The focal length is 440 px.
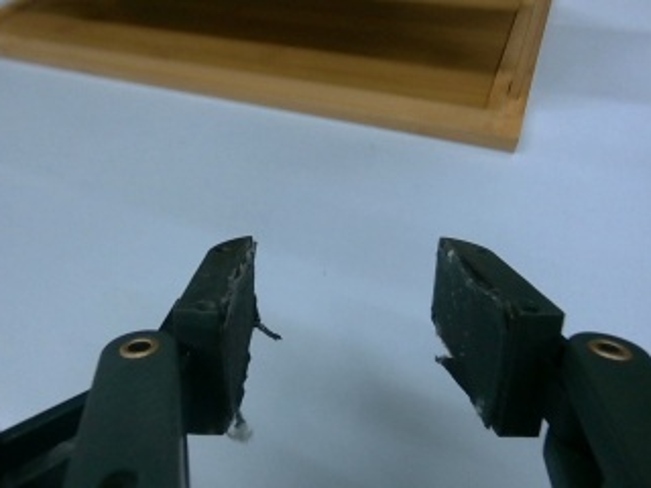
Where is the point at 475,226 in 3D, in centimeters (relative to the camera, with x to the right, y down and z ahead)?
(6.7, -0.8, 20.2)

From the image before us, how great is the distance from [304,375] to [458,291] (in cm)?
9.0

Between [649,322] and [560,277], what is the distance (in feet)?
0.108

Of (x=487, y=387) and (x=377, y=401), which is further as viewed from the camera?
(x=377, y=401)

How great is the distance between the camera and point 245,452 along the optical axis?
0.146 metres

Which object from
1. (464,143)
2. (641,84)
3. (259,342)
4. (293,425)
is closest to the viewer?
(293,425)

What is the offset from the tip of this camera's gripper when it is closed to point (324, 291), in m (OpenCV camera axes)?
(-0.005, 0.013, 0.072)

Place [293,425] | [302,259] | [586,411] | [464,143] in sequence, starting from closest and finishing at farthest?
[586,411] → [293,425] → [302,259] → [464,143]

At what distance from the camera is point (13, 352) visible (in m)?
0.174

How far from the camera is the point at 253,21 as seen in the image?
13.49 inches

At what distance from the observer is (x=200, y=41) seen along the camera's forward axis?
12.89 inches

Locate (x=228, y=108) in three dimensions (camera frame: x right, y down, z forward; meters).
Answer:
(-0.061, -0.085, 0.276)

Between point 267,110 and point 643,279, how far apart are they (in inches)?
8.24

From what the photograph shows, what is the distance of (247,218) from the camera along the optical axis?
0.214 meters

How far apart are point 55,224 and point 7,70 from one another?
0.202m

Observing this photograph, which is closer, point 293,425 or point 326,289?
point 293,425

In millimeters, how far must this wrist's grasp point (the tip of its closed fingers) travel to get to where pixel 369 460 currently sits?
71

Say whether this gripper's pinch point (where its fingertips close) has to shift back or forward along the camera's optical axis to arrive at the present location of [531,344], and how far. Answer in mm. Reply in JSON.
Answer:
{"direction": "back", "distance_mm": 42}

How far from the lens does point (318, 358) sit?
0.166 m

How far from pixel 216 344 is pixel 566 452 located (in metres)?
0.056

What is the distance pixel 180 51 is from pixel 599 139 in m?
0.277

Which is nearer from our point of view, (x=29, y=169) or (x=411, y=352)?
(x=411, y=352)

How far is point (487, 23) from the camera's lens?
1.030 feet

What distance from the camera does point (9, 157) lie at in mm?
259

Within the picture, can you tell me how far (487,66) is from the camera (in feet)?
0.911

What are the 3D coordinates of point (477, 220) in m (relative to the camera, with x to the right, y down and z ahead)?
(0.069, -0.011, 0.205)

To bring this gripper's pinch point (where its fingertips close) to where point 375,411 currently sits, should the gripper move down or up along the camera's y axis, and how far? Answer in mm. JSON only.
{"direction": "down", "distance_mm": 51}
